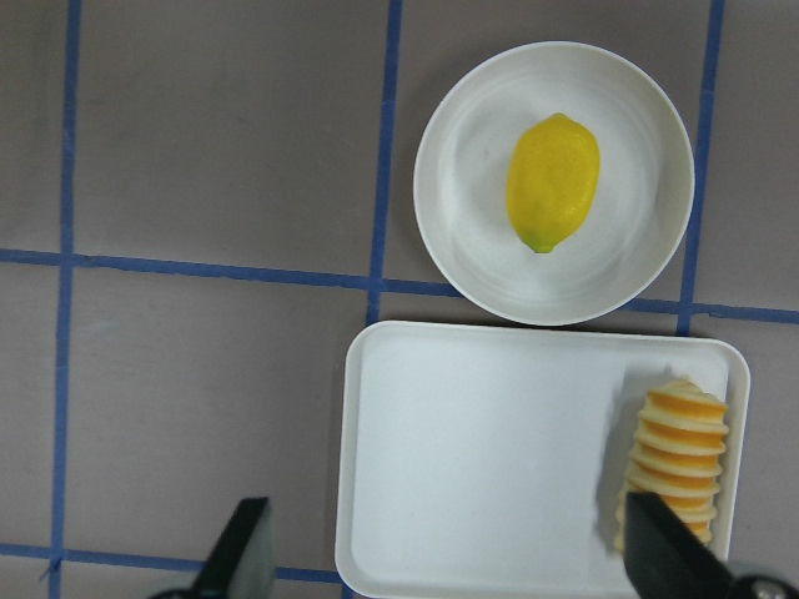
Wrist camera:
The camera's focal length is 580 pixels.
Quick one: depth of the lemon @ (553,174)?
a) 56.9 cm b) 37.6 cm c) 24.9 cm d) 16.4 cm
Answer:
b) 37.6 cm
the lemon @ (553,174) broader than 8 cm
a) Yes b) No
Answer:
b) No
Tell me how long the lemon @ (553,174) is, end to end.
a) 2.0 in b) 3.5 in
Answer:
b) 3.5 in
